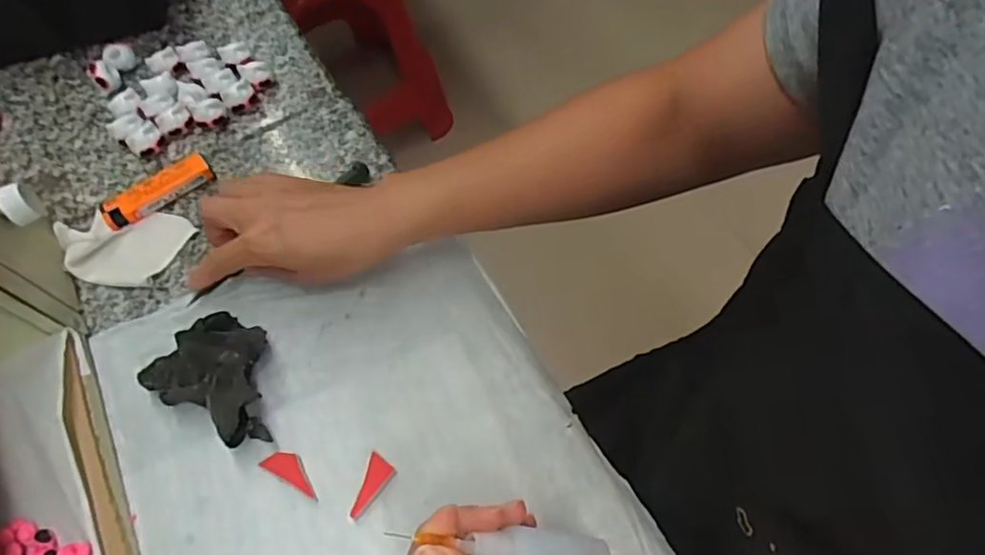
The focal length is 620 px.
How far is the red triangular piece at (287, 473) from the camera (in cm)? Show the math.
Edges: (259, 463), (317, 499)
Physical size: about 3.8 cm
Size in pixels = sqrt((317 - 259)^2 + (499 - 463)^2) = 68 px
Distance = focal length * physical size / size in pixels = 620 * 3.8 / 68 = 34.6 cm
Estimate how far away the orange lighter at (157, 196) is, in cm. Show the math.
Edges: (104, 219), (208, 163)
Physical size: about 8.4 cm
Size in pixels = sqrt((208 - 104)^2 + (219 - 163)^2) = 118 px
Distance = focal length * physical size / size in pixels = 620 * 8.4 / 118 = 44.1 cm
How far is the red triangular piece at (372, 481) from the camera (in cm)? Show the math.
Edges: (377, 452), (352, 520)
Physical size: about 3.9 cm
Size in pixels = sqrt((377 - 352)^2 + (520 - 452)^2) = 72 px
Distance = focal length * physical size / size in pixels = 620 * 3.9 / 72 = 33.6 cm
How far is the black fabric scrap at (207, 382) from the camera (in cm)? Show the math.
Edges: (225, 311), (226, 446)
Physical size: about 7.9 cm
Size in pixels = sqrt((226 - 225)^2 + (446 - 311)^2) = 135 px
Distance = focal length * physical size / size in pixels = 620 * 7.9 / 135 = 36.3 cm
